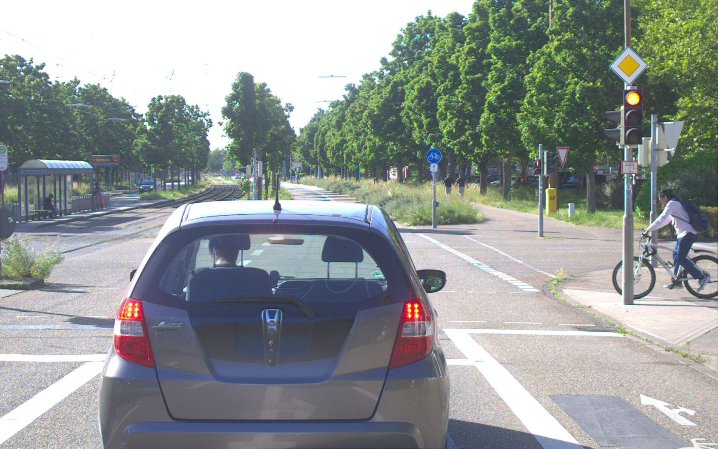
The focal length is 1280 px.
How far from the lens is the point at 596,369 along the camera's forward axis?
12.1 meters

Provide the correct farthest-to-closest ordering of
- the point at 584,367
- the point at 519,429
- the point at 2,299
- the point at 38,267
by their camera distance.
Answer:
the point at 38,267
the point at 2,299
the point at 584,367
the point at 519,429

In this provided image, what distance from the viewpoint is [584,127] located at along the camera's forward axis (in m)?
54.1

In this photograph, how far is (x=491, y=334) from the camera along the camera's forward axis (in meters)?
15.1

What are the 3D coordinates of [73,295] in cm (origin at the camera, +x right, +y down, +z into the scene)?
(-445, 118, 2011)

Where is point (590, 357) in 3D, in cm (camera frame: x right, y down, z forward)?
(238, 139, 1304)

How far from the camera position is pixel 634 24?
53863mm

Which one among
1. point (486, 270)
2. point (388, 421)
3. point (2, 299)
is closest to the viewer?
point (388, 421)

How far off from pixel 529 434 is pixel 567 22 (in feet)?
161

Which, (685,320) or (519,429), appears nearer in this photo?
(519,429)

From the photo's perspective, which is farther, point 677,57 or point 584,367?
point 677,57

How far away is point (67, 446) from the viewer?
8079 millimetres

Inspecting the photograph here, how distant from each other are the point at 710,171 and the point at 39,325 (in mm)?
38803

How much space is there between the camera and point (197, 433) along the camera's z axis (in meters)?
5.64

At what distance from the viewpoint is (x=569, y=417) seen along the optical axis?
30.4 ft

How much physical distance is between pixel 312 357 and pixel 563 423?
3.75m

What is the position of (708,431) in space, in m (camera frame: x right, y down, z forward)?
(2.43, 1.45, 8.83)

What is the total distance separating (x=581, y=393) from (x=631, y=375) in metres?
1.43

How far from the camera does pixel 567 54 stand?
55593 mm

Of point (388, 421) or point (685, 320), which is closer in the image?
point (388, 421)

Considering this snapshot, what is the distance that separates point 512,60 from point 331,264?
59692mm

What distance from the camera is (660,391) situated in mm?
10774

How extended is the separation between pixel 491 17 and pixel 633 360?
66.6m
